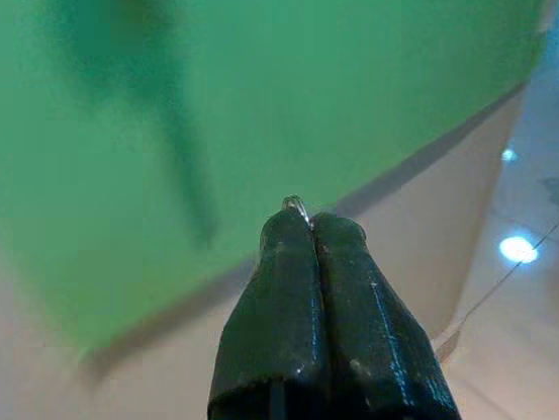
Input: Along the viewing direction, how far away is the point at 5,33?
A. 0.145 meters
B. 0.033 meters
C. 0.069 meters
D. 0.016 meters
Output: A
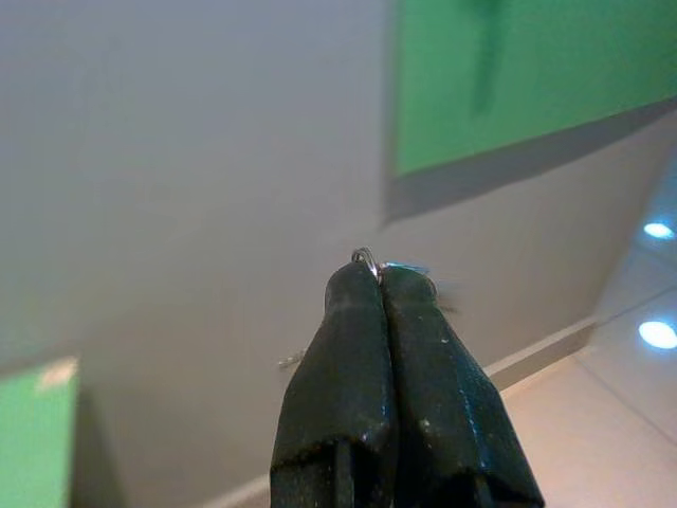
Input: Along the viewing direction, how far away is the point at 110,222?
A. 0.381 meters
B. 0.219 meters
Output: A
